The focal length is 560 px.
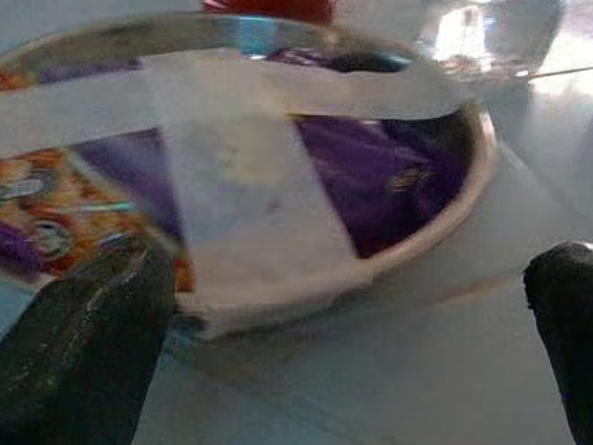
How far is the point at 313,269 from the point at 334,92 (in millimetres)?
82

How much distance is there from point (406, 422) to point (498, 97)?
192 mm

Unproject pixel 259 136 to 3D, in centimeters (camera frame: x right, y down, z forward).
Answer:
(-1.0, -2.5, 16.3)

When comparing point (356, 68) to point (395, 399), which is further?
point (356, 68)

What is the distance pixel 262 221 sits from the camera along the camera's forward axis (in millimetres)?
138

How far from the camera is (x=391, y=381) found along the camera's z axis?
13.5cm

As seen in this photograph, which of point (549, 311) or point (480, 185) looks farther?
point (480, 185)

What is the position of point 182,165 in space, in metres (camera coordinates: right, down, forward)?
(-0.030, -0.015, 0.151)

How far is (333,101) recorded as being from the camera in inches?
7.16

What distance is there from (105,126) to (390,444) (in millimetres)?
113

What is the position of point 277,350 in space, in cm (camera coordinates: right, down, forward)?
(-0.5, 3.2, 14.2)

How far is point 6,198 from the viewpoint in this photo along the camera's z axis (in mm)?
140

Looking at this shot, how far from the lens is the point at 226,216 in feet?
0.452

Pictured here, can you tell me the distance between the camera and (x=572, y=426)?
0.284 feet

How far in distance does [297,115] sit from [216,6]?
11.9 centimetres

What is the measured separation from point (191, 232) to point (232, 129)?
0.137ft

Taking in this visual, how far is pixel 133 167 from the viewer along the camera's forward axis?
151 mm

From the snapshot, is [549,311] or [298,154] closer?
[549,311]

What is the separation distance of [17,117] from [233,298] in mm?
94

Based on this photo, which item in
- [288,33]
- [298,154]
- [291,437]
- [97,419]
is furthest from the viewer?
[288,33]

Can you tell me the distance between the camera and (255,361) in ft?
0.455

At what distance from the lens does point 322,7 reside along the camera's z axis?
0.812 feet

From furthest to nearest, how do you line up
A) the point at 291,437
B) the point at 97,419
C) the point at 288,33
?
the point at 288,33
the point at 291,437
the point at 97,419
